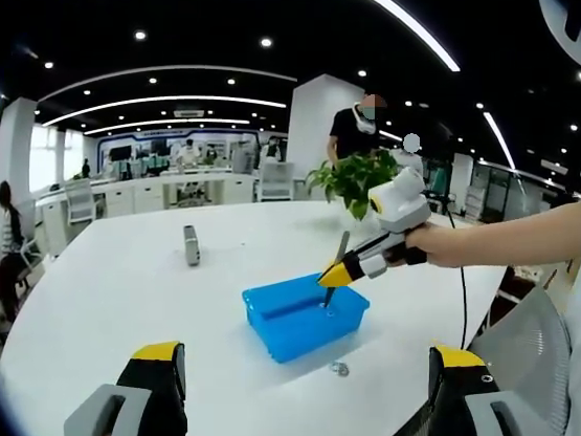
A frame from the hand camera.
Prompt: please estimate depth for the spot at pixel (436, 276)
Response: Approximately 49.6 cm

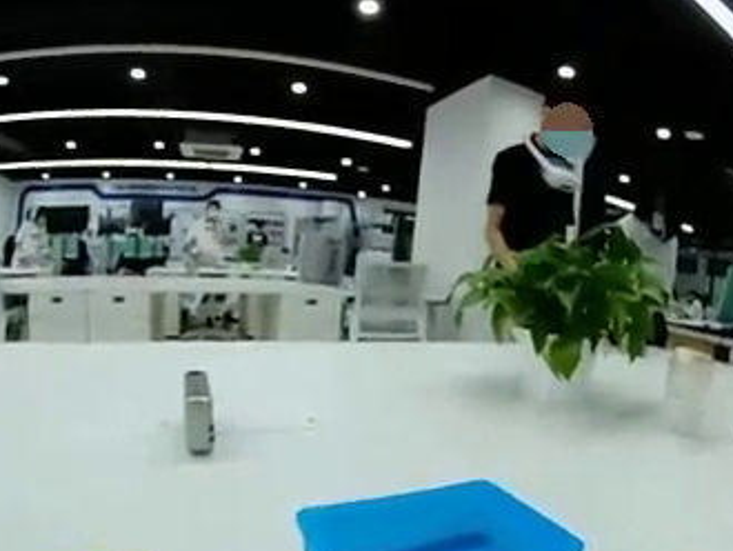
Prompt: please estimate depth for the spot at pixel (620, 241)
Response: Approximately 73.7 cm

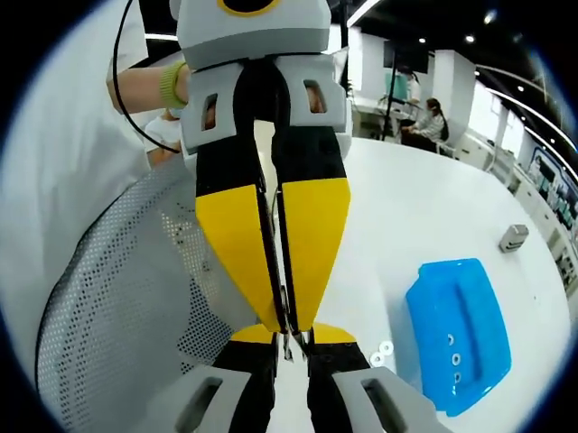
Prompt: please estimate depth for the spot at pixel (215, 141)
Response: Approximately 6.2 cm

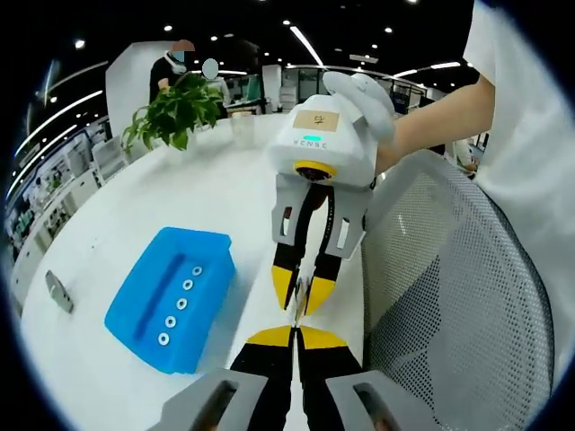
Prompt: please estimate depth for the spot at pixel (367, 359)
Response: Approximately 18.6 cm

